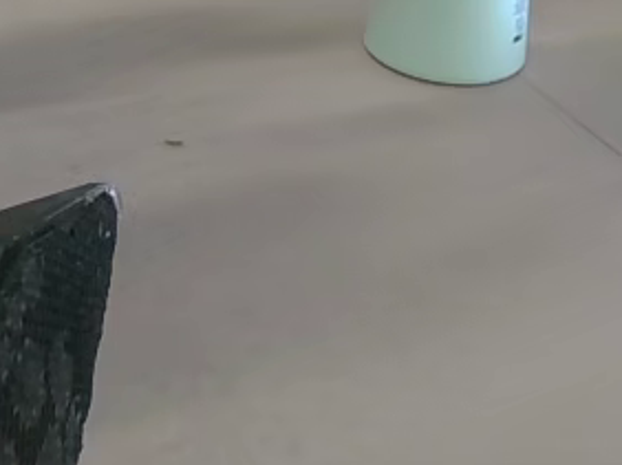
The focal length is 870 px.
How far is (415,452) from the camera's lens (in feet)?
0.761

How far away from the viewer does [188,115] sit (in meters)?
0.361

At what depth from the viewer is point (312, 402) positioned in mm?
244

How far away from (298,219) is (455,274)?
0.059m

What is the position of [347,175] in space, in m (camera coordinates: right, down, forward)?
(0.014, -0.023, 0.334)

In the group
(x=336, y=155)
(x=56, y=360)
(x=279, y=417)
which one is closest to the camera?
(x=56, y=360)

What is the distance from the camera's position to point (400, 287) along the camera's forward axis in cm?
28.2

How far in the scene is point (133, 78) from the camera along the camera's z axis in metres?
0.384

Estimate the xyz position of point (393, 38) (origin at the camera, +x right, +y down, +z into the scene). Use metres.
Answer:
(0.039, -0.093, 0.404)

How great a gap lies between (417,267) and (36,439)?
22.0 cm

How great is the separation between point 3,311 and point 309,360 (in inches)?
7.35

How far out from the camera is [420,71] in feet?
1.316

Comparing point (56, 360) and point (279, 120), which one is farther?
point (279, 120)

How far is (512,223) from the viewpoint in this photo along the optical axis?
1.033 ft

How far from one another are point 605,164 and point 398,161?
3.44 inches

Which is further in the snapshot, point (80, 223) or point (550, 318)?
point (550, 318)

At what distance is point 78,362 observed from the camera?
90mm

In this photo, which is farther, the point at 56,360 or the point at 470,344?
the point at 470,344

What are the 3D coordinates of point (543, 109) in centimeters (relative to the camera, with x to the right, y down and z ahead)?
(10.6, -5.6, 38.7)

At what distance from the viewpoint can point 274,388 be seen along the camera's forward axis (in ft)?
0.808

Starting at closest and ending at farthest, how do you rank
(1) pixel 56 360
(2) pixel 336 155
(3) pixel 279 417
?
1. (1) pixel 56 360
2. (3) pixel 279 417
3. (2) pixel 336 155

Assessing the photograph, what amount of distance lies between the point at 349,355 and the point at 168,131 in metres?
0.139
